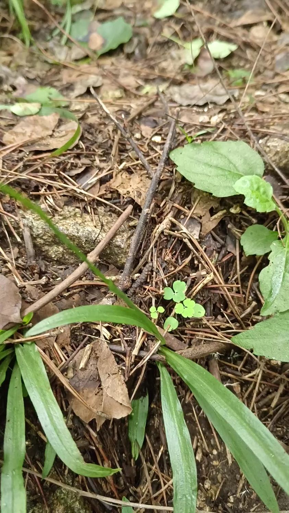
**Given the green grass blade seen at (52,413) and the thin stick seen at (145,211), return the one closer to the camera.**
the green grass blade

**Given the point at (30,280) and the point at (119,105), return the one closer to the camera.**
the point at (30,280)

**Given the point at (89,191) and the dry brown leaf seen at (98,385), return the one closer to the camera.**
the dry brown leaf seen at (98,385)

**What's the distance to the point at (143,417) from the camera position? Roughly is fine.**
259 mm

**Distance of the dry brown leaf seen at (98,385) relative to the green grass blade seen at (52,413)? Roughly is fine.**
35 mm

